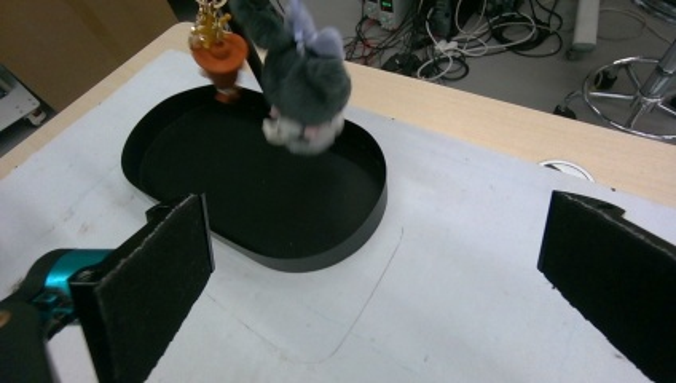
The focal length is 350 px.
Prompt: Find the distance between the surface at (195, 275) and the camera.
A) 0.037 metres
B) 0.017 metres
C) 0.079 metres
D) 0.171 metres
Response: C

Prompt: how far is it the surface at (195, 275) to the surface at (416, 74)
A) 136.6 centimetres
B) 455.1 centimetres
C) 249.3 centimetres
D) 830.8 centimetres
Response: A

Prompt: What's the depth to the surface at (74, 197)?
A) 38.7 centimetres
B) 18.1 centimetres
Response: A

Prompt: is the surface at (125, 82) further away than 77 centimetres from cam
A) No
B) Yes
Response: A

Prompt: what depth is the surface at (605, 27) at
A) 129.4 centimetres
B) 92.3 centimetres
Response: A

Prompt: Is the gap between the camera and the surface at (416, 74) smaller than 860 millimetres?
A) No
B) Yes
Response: A

